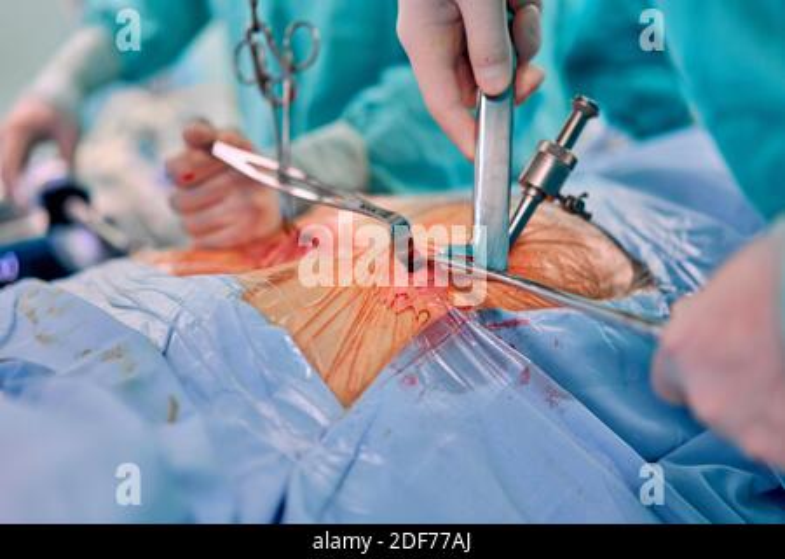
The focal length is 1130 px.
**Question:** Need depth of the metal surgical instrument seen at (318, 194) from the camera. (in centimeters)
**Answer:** Measured from the camera, the metal surgical instrument seen at (318, 194) is 82.2 cm away.

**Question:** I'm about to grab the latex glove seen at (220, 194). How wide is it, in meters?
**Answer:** Measured across, the latex glove seen at (220, 194) comes to 0.105 m.

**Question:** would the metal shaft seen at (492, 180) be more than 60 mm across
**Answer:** No

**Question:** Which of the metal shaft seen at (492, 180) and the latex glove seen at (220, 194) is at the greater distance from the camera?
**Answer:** For the metal shaft seen at (492, 180) versus the latex glove seen at (220, 194), the deeper object is the latex glove.

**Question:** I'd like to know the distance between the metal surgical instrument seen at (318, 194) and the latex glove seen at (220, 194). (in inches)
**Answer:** A straight line from the metal surgical instrument seen at (318, 194) to the latex glove seen at (220, 194) would be 5.5 in long.

